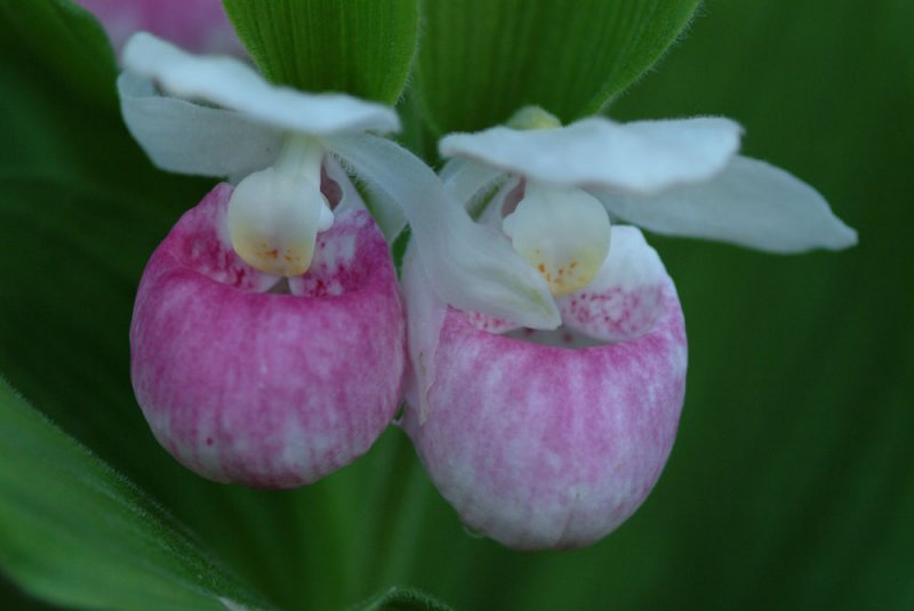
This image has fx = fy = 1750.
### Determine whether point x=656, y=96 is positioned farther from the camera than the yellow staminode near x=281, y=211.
yes

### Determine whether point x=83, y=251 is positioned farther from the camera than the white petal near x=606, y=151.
yes

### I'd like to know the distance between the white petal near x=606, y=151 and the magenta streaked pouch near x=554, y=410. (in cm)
3.8

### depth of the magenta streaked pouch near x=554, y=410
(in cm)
22.0

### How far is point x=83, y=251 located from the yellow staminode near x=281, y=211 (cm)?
5.9

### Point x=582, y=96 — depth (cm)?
24.0

